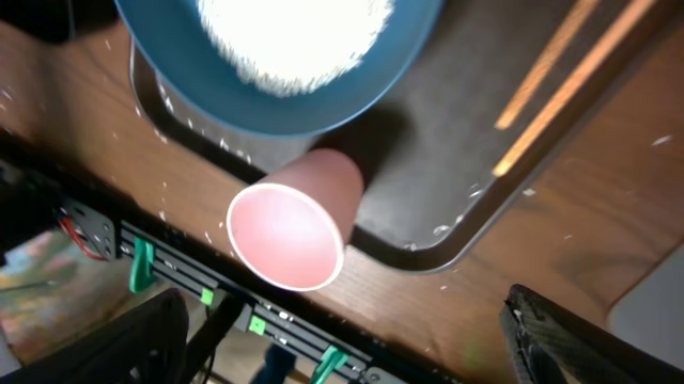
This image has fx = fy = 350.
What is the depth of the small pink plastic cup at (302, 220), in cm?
20.7
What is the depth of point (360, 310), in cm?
34.1
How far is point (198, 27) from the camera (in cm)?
24.5
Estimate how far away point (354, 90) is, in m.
0.216
